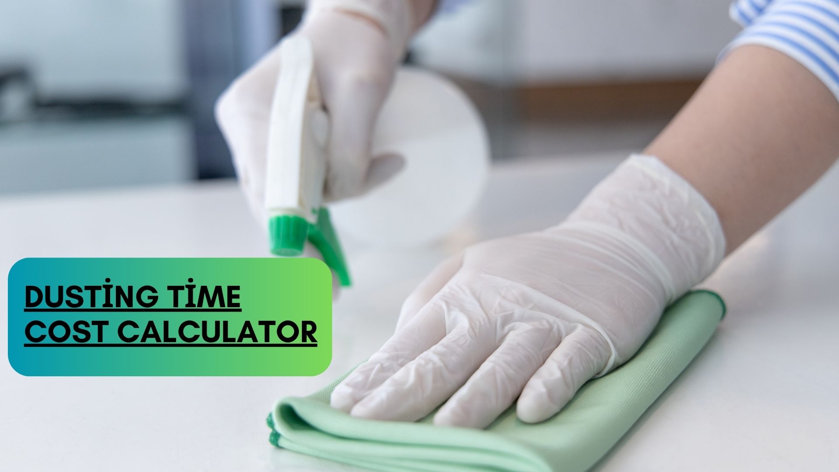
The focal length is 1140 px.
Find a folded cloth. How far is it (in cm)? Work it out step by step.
Location: (506, 432)
Opposite edges: (274, 445), (711, 334)
Apparent size = √((711 − 274)² + (445 − 334)²) = 451 px
True size ≈ 20.2 cm
Distance = focal length × true size ÷ apparent size = 1140 × 20.2 ÷ 451 = 51.1 cm
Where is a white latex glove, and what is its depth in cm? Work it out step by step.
Location: (543, 307)
Opposite edges: (351, 414), (711, 209)
Apparent size = √((711 − 351)² + (414 − 209)²) = 414 px
True size ≈ 21.8 cm
Distance = focal length × true size ÷ apparent size = 1140 × 21.8 ÷ 414 = 60.0 cm
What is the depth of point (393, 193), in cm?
83.6
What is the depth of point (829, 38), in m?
0.65
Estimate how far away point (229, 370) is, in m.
0.61
